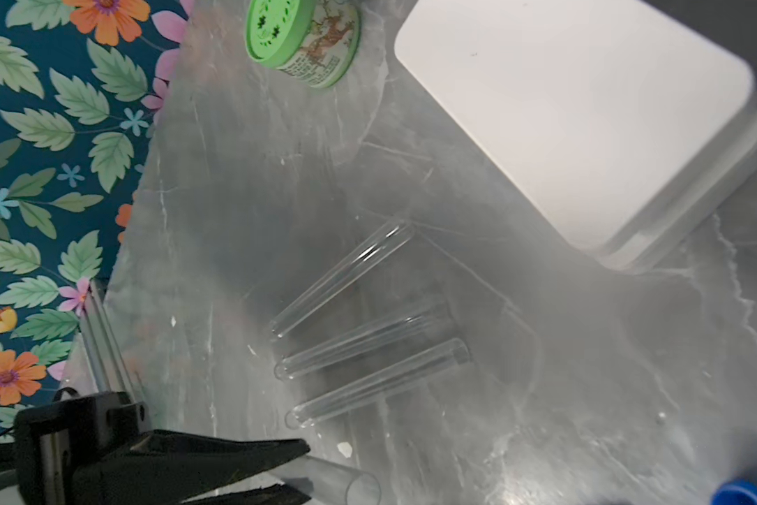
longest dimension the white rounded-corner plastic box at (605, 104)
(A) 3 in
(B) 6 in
B
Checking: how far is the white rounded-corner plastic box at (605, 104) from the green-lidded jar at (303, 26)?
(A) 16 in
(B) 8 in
B
